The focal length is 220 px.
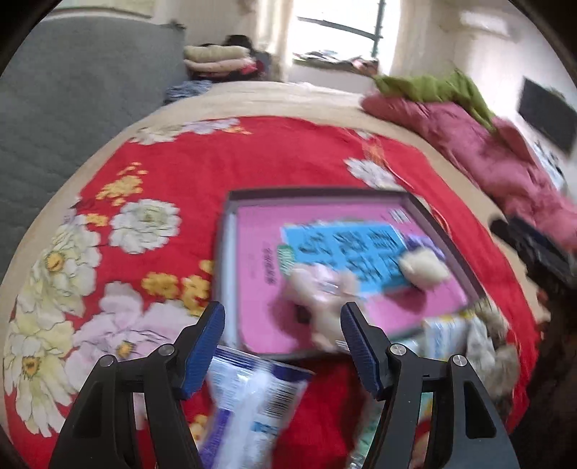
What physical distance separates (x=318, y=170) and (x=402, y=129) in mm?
727

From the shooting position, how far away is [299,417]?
140 millimetres

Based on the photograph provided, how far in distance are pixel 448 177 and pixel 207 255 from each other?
2.263 ft

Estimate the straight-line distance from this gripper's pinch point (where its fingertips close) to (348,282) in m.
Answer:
0.076

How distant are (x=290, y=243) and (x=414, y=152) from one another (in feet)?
1.770

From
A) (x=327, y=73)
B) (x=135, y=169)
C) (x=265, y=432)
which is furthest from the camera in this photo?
(x=327, y=73)

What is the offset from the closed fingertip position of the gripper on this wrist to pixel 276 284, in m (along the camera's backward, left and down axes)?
(-0.098, 0.008, 0.004)

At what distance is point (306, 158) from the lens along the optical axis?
16.64 inches

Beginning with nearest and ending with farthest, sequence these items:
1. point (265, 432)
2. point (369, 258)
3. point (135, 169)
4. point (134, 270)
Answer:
point (265, 432) < point (134, 270) < point (369, 258) < point (135, 169)

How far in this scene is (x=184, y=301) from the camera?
0.667ft

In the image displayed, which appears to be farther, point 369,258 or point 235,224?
point 235,224

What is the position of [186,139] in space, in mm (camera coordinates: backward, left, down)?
(-441, 229, -253)

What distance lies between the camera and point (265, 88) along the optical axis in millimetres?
1085

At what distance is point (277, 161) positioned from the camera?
1.328ft

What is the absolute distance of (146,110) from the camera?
723 millimetres

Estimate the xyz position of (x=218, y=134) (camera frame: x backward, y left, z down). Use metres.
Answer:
(-0.460, 0.156, -0.265)

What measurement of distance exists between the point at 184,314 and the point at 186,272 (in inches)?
1.86

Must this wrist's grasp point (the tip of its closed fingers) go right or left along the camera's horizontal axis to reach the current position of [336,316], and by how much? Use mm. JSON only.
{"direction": "right", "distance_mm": 40}

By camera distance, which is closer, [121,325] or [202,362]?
[202,362]

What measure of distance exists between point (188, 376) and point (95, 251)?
25.8cm

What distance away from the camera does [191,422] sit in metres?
0.120

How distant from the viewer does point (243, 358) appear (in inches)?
5.49

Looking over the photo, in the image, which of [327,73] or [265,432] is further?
[327,73]

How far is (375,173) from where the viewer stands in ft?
1.379

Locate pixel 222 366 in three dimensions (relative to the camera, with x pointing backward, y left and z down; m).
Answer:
(-0.131, 0.042, 0.080)

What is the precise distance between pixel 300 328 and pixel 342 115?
33.68 inches

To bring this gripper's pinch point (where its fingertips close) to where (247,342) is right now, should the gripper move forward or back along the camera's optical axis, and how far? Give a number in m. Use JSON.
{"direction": "forward", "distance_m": 0.048}
